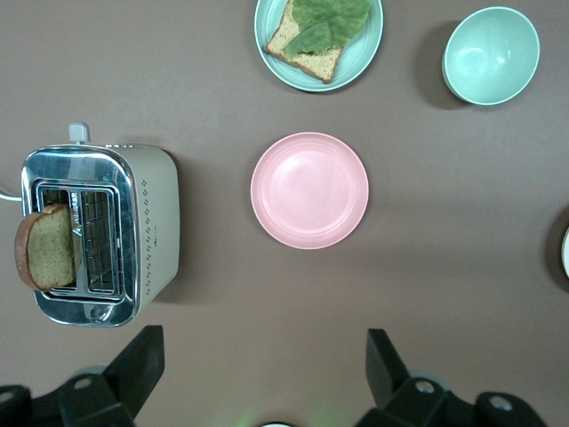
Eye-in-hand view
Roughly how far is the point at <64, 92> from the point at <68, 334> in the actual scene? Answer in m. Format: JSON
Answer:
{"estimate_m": 0.460}
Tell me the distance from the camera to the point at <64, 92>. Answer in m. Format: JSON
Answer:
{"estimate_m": 0.592}
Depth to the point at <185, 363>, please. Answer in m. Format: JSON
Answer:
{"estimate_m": 0.684}
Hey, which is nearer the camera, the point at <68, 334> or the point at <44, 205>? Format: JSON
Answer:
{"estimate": "point at <44, 205>"}
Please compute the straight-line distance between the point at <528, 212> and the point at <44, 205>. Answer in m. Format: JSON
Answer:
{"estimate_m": 0.752}
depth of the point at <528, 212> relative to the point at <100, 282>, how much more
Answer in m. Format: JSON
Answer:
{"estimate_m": 0.117}
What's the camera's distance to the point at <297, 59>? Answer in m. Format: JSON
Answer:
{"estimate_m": 0.539}
